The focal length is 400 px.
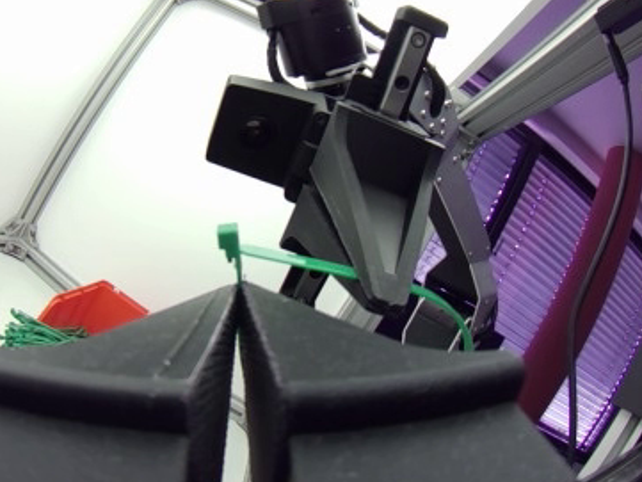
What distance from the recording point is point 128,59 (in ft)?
2.451

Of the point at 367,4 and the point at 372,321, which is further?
the point at 372,321

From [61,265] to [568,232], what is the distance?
3.085m

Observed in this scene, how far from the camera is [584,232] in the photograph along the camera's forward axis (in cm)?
219.3

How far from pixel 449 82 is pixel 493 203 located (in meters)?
2.100

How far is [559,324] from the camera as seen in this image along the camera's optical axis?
1.988 meters

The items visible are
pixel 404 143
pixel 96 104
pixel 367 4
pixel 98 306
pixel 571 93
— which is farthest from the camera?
pixel 96 104

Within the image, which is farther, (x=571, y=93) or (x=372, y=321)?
(x=372, y=321)

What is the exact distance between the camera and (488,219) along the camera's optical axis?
256.9cm

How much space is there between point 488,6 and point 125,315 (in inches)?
31.19

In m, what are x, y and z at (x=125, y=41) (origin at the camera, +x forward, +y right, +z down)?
(0.739, -0.424, -0.441)

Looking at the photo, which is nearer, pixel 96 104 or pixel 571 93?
pixel 571 93

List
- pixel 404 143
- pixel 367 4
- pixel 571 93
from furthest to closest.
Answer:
pixel 367 4
pixel 571 93
pixel 404 143

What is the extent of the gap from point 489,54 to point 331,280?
52.1 centimetres

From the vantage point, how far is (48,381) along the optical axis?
0.130 ft

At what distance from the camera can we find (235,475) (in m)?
0.585

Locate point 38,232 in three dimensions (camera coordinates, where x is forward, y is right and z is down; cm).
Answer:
(76.5, -64.3, -0.2)

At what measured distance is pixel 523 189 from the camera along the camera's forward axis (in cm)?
262.4

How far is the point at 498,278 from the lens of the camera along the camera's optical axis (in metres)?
2.623

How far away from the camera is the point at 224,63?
788 mm

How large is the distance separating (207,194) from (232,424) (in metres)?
0.476

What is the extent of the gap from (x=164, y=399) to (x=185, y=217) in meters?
0.798

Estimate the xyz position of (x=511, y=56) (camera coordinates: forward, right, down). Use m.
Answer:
(1.653, 0.964, -0.831)
